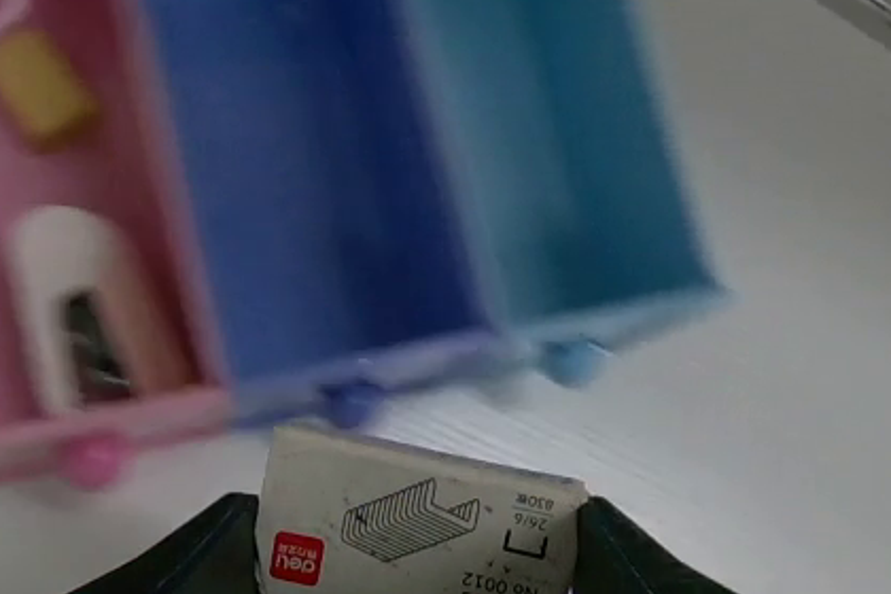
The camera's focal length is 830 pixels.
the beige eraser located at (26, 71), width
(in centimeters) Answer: 2.5 centimetres.
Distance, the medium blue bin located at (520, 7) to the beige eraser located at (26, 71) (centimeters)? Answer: 17.8 centimetres.
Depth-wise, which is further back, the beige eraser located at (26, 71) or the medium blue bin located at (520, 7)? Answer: The medium blue bin.
